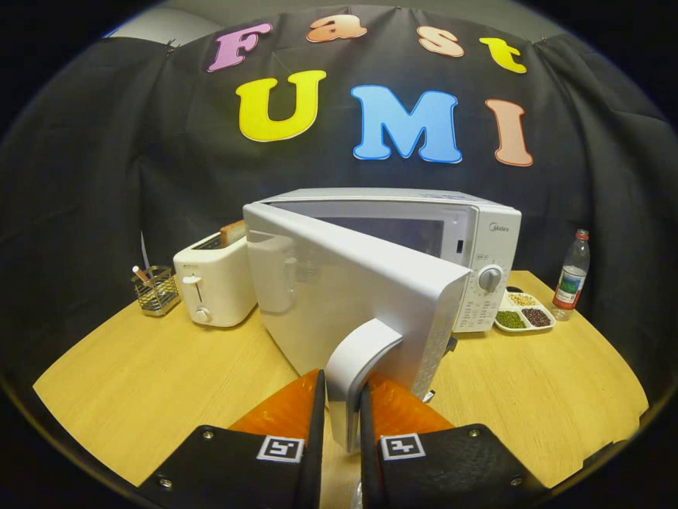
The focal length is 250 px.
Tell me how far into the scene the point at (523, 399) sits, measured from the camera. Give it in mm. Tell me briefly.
The depth of the point at (523, 399) is 211 millimetres.
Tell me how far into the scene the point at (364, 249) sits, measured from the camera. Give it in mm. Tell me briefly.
The depth of the point at (364, 249) is 141 millimetres.
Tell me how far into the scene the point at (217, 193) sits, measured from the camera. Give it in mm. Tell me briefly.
The depth of the point at (217, 193) is 780 millimetres.
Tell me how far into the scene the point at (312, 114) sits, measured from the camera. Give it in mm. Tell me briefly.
The depth of the point at (312, 114) is 682 millimetres.
